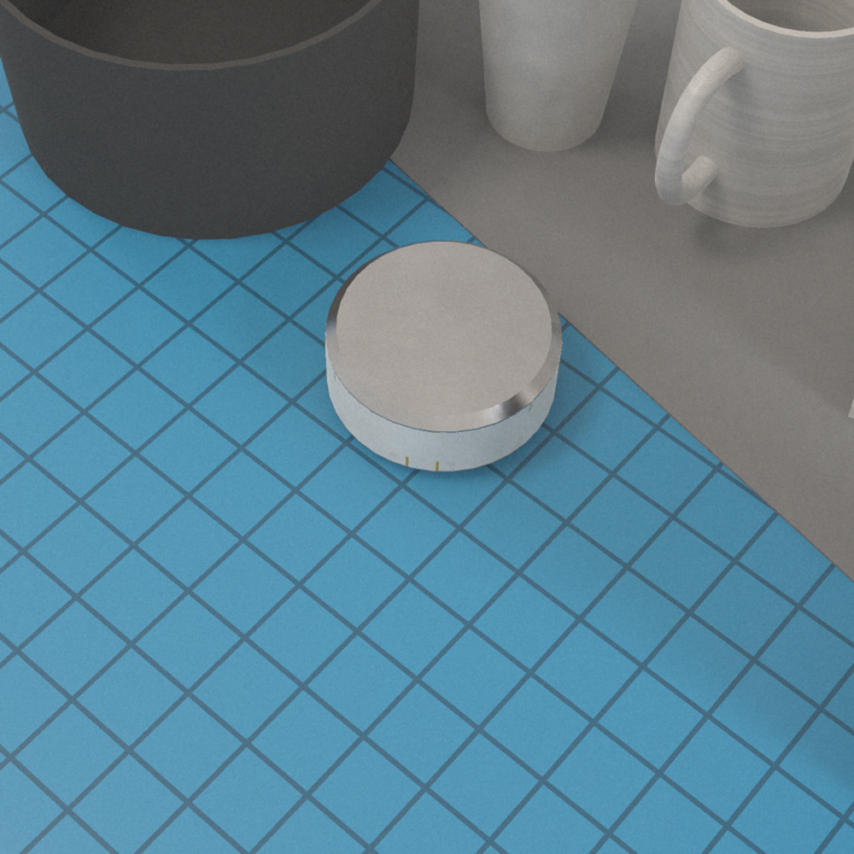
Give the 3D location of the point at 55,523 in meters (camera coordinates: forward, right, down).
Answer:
(0.607, -0.131, 0.034)

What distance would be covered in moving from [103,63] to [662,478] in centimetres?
24.6

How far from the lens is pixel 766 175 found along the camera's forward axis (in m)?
0.66

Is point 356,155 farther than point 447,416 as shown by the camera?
Yes

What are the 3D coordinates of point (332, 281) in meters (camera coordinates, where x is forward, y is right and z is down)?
(0.669, -0.037, -0.057)

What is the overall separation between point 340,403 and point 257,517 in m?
0.05

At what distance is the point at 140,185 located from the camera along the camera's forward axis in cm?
65.3

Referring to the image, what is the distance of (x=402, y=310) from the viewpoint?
618 millimetres

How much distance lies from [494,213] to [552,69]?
6.2 centimetres

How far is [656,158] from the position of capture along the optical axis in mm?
705

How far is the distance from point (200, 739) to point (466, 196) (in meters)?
0.25

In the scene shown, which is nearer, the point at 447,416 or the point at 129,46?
the point at 447,416

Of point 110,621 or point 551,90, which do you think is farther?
point 551,90

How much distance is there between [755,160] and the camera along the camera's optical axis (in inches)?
25.79

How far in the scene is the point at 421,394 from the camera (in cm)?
59.8

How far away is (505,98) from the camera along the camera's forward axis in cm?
68.7

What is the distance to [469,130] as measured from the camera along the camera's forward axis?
712mm

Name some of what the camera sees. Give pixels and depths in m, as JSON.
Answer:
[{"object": "mug", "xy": [757, 109], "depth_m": 0.633}]
